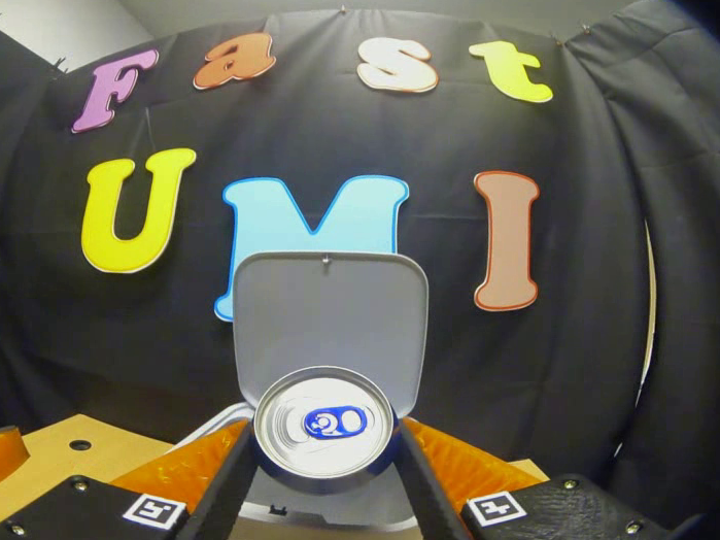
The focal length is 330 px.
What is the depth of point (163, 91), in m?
0.622
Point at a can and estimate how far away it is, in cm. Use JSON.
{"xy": [322, 422], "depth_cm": 12.6}
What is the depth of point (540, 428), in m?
0.557
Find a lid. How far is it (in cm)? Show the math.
Pixel: (332, 308)
Edges: (234, 323), (424, 337)
Span in pixels = √((424 − 234)² + (337 − 323)²) = 191 px
Real span ≈ 18.8 cm
Distance from the camera = focal length × real span ÷ span in pixels = 330 × 18.8 ÷ 191 = 32.5 cm
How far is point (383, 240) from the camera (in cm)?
53.8
